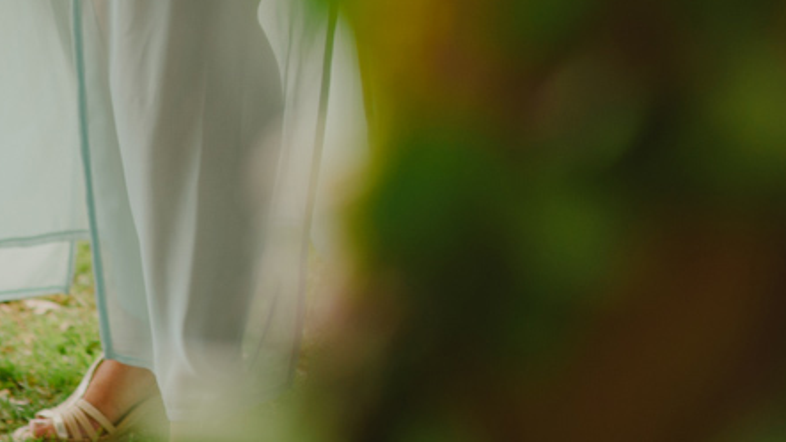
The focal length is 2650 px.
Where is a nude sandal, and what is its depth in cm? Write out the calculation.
Position in the image: (93, 425)
Endpoints: (15, 434), (164, 416)
Span in the image = √((164 - 15)² + (434 - 416)²) = 150 px
Actual span ≈ 16.9 cm
Depth = focal length × actual span / span in the image = 2650 × 16.9 / 150 = 298.6 cm
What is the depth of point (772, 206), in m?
1.378
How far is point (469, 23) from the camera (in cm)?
137.7
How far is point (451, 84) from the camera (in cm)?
138.1
